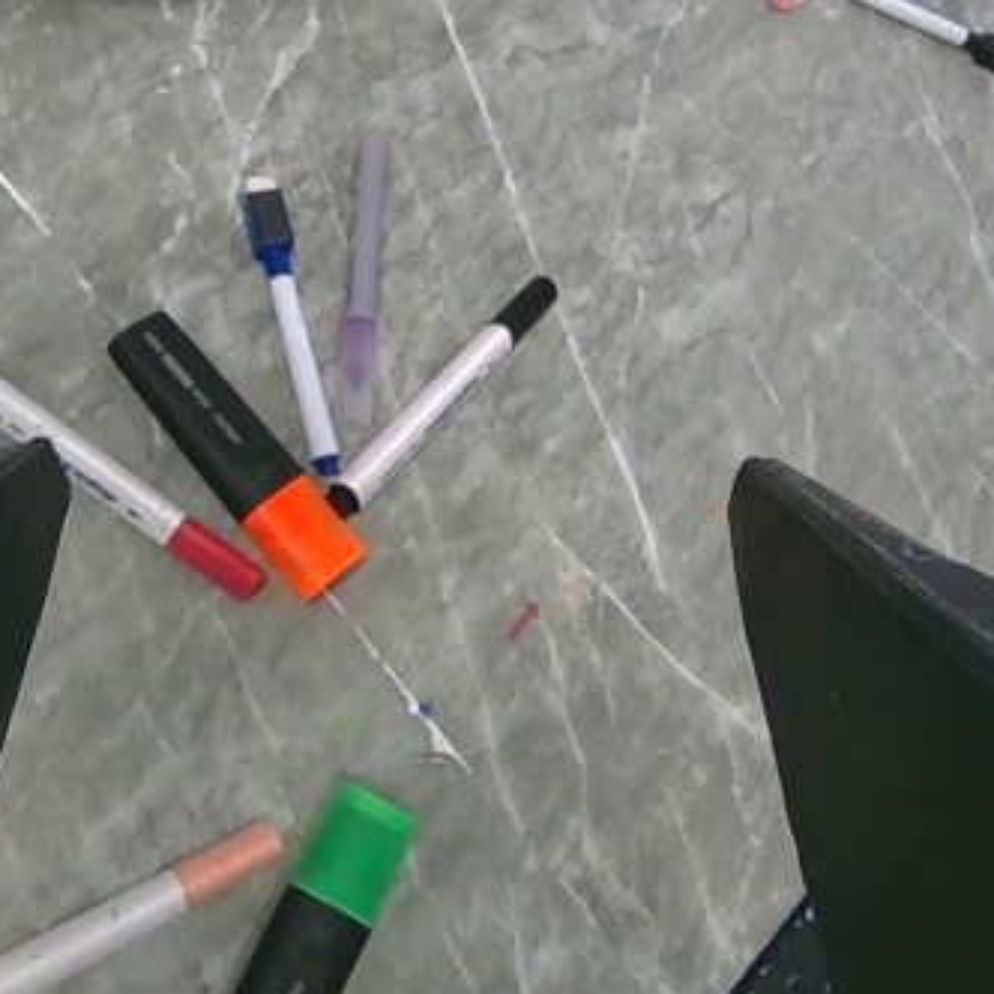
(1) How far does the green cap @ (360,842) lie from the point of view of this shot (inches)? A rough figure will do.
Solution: From the lens, the green cap @ (360,842) is about 13 in away.
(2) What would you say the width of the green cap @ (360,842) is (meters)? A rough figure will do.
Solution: For the green cap @ (360,842), the width is 0.03 m.
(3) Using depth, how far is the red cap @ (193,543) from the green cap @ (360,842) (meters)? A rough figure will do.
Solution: The green cap @ (360,842) lies at a distance from the red cap @ (193,543) of about 0.10 m.
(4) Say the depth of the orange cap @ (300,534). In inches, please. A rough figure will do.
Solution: The orange cap @ (300,534) sits 14 in from the camera.
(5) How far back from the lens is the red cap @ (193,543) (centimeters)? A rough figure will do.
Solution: In camera coordinates, the red cap @ (193,543) has a depth of 36 cm.
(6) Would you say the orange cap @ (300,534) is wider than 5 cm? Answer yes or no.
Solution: No
